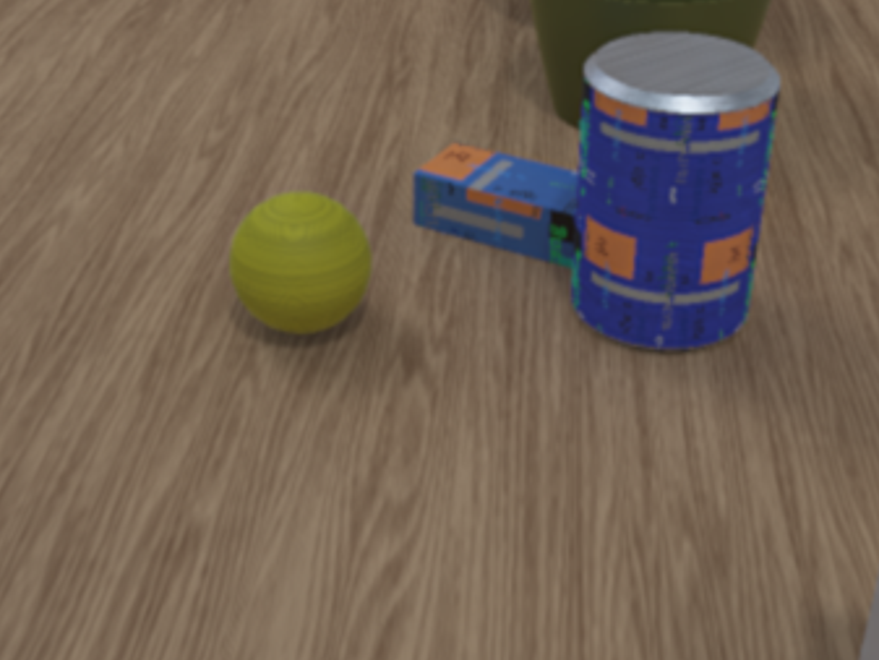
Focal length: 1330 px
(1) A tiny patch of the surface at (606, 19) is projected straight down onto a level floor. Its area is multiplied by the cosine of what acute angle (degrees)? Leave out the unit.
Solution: 81
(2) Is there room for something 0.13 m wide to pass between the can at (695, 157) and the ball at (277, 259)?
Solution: No.
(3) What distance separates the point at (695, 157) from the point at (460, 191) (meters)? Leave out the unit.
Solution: 0.14
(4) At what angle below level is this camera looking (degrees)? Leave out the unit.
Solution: 33
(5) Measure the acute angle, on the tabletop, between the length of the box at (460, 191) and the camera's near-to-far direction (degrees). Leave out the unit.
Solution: 60
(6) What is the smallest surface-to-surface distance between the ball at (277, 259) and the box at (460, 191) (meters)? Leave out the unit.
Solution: 0.07
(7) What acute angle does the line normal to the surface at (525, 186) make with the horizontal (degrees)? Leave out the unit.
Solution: 89
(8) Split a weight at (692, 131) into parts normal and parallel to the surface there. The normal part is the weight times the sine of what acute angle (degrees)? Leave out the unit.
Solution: 0
